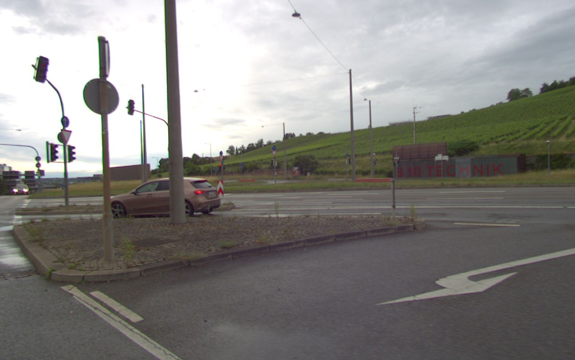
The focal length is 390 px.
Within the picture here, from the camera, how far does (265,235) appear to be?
8329 mm

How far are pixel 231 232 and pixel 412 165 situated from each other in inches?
2182

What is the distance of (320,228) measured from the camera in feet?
29.6

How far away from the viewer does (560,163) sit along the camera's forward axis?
4920 centimetres

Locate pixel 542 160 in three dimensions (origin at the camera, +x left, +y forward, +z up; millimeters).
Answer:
(-33912, 51032, 2520)

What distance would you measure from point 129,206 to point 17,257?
6.29 meters

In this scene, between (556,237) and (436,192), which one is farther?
(436,192)

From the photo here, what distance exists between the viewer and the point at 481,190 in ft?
63.6

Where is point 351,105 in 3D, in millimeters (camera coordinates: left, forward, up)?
(-6902, 41309, 7738)

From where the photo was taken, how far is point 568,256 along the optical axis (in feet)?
19.8

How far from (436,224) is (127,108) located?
2382 centimetres

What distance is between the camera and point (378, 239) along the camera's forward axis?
27.3 feet

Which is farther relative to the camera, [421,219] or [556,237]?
[421,219]

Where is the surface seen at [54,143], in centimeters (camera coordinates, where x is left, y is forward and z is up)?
(1131, 1919, 170)

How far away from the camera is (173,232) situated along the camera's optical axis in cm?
903

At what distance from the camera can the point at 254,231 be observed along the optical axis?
29.0 feet

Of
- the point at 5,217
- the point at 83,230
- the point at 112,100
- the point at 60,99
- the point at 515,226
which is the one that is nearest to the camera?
the point at 112,100

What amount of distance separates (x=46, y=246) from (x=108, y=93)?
3582 mm

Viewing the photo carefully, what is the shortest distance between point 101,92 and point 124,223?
558 centimetres

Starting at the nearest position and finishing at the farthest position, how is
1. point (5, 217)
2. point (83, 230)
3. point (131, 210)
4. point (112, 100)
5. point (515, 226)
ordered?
point (112, 100), point (515, 226), point (83, 230), point (131, 210), point (5, 217)

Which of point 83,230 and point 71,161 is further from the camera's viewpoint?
point 71,161

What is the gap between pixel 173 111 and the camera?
10435mm

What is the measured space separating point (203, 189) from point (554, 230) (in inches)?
408
